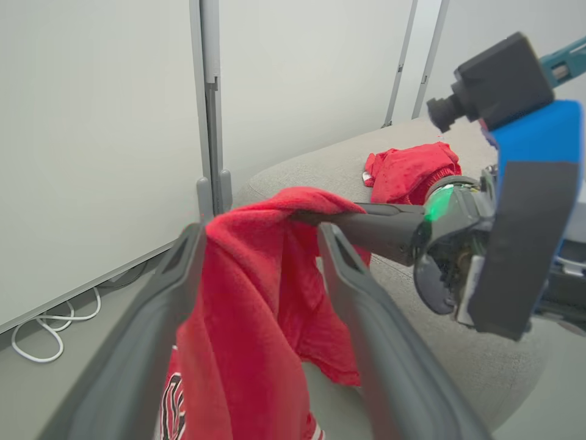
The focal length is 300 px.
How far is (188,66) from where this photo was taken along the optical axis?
66.5cm

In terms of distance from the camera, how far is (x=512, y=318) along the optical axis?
0.368 feet

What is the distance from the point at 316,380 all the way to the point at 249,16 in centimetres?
86.2

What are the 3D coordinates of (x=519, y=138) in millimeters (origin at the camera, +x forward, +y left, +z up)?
(111, -83, 30)

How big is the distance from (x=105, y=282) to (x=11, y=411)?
0.33 metres

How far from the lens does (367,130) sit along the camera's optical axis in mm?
1479

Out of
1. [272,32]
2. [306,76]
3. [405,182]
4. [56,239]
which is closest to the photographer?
[405,182]

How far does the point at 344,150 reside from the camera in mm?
727

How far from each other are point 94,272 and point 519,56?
2.719 feet

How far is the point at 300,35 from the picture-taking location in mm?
883

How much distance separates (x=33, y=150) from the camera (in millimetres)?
498

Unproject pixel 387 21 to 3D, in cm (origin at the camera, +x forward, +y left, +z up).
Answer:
(120.8, -39.0, 81.5)

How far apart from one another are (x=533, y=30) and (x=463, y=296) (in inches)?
55.58

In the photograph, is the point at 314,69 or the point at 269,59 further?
the point at 314,69

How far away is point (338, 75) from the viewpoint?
3.660 feet

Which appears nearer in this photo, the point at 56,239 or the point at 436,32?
the point at 56,239

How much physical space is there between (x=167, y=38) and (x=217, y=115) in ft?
0.72

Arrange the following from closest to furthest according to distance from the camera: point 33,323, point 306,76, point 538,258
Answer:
point 538,258 < point 33,323 < point 306,76

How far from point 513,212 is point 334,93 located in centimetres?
115.2

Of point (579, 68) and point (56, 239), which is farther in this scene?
point (56, 239)

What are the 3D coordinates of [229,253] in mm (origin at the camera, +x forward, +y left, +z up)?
(135, 29, -15)

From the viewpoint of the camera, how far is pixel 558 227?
96mm

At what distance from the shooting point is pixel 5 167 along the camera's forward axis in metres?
0.47
